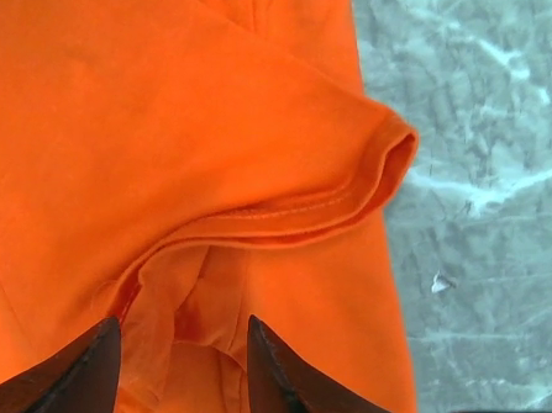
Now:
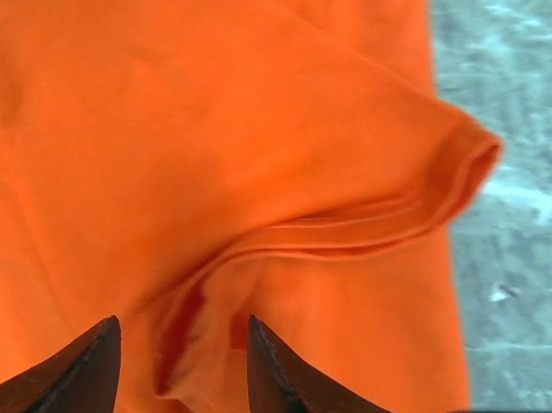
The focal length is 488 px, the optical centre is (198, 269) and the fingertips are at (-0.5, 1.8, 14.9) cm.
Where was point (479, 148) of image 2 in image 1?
[398, 139]
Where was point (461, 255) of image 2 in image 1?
[399, 247]
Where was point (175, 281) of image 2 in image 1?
[117, 271]
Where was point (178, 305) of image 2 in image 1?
[120, 294]
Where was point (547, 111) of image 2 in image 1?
[473, 108]
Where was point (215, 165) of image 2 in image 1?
[153, 161]
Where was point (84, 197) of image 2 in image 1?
[28, 193]
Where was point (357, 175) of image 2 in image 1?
[288, 168]
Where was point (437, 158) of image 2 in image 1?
[363, 150]
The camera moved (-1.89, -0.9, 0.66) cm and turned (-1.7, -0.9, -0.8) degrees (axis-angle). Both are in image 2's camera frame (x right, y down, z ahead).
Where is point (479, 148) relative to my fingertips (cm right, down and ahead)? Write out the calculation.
Same point in image 1: (398, 139)
Lens distortion: small
With the camera's turn undone = (398, 139) rotated by (1.7, 0.9, 0.8) degrees = (411, 125)
Disparity in x = 411 - 479 = -68 px
Pixels from centre = 411 - 198 = 213 px
Depth = (focal length × move right - pixels from centre × move ahead) / disparity = (488 × (-1.89) - 213 × 0.66) / (-68) = (-922.32 - 140.58) / (-68) = -1062.9 / (-68) = 15.6 cm
Right of the camera = (x - centre x) × depth / focal length = (479 - 198) × 15.6 / 488 = 9.0 cm
Down from the camera = (y - centre y) × depth / focal length = (148 - 269) × 15.6 / 488 = -3.9 cm
From the fingertips = (right, down, depth) - fingertips = (9.0, -3.9, 15.6) - (-0.5, 1.8, 14.9) = (9.5, -5.7, 0.7) cm
Between the fingers? no
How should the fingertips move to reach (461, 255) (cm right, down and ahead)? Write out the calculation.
Same point in image 1: (399, 247)
Lens distortion: small
With the camera's turn undone = (399, 247) rotated by (1.7, 0.9, 0.8) degrees = (409, 235)
Disparity in x = 409 - 461 = -52 px
Pixels from centre = 409 - 198 = 211 px
Depth = (focal length × move right - pixels from centre × move ahead) / disparity = (488 × (-1.89) - 211 × 0.66) / (-52) = (-922.32 - 139.26) / (-52) = -1061.58 / (-52) = 20.4 cm
Right of the camera = (x - centre x) × depth / focal length = (461 - 198) × 20.4 / 488 = 11.0 cm
Down from the camera = (y - centre y) × depth / focal length = (255 - 269) × 20.4 / 488 = -0.6 cm
From the fingertips = (right, down, depth) - fingertips = (11.0, -0.6, 20.4) - (-0.5, 1.8, 14.9) = (11.5, -2.4, 5.5) cm
Between the fingers? no
